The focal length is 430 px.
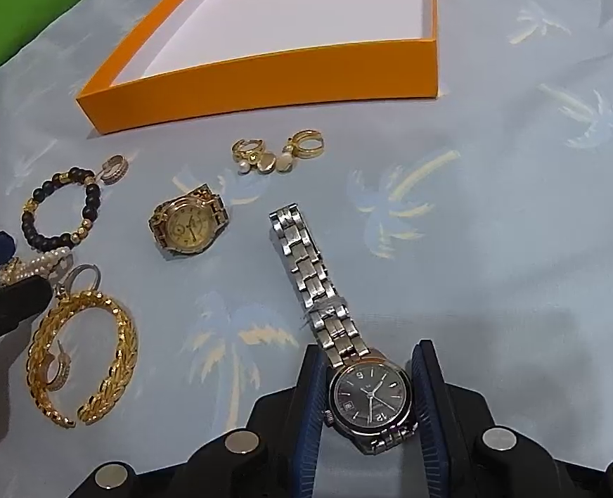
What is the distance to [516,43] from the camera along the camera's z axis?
0.654 feet

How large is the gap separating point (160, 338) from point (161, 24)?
26.0 centimetres

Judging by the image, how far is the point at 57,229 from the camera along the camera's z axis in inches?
8.33

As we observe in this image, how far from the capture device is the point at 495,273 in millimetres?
132

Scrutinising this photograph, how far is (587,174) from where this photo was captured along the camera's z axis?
141 millimetres

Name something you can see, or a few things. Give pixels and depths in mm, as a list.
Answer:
- gold watch (189, 223): 166 mm
- silver watch (368, 399): 112 mm

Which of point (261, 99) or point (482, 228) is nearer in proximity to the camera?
point (482, 228)

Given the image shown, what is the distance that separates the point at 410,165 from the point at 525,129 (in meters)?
0.053

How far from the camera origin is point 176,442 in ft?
0.424

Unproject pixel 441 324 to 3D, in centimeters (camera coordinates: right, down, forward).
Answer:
(4.1, 2.3, 12.8)

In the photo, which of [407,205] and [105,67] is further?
[105,67]

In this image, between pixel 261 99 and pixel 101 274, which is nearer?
pixel 101 274

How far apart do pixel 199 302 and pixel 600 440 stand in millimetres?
141

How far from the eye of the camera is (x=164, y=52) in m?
0.295

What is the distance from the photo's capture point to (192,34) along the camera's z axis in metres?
0.301

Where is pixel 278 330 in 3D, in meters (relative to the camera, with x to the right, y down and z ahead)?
(-0.009, 0.027, 0.143)

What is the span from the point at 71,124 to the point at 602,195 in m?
0.326

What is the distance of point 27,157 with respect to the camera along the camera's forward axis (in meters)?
0.275
